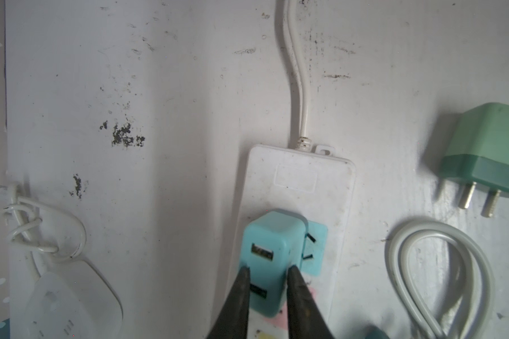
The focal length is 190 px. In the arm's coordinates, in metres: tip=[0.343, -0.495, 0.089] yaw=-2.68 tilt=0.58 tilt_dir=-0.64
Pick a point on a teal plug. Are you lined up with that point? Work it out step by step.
Teal plug: pixel (273, 234)
Going straight down, the gripper lands at: (267, 275)
Error right in the picture ≈ 0.003 m
Error up in the picture ≈ 0.019 m
Picture right, in the arm's axes = (cos(yaw), sin(yaw)) = (cos(-2.68), sin(-2.68)) = (-0.895, -0.445)
Picture up, in the arm's axes = (-sin(yaw), cos(yaw)) = (0.445, -0.895)
Move = error right * picture right + error up * picture up = 0.003 * (-0.895, -0.445) + 0.019 * (0.445, -0.895) = (0.006, -0.018) m
Target = tip + move = (0.343, -0.495) + (0.006, -0.018) = (0.349, -0.513) m
Length of the move = sqrt(0.006^2 + (-0.018)^2) = 0.019 m
Lined up (within 0.02 m)? 0.019 < 0.02, so yes
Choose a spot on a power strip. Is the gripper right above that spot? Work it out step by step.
Power strip: pixel (297, 182)
Going straight down, the gripper lands at: (267, 275)
Error right in the picture ≈ 0.009 m
Error up in the picture ≈ 0.041 m
Picture right, in the arm's axes = (cos(yaw), sin(yaw)) = (cos(-2.68), sin(-2.68)) = (-0.895, -0.445)
Picture up, in the arm's axes = (-sin(yaw), cos(yaw)) = (0.445, -0.895)
Move = error right * picture right + error up * picture up = 0.009 * (-0.895, -0.445) + 0.041 * (0.445, -0.895) = (0.010, -0.041) m
Target = tip + move = (0.343, -0.495) + (0.010, -0.041) = (0.353, -0.536) m
Length of the move = sqrt(0.010^2 + (-0.041)^2) = 0.042 m
Lined up (within 0.02 m)? 0.042 >= 0.02, so no
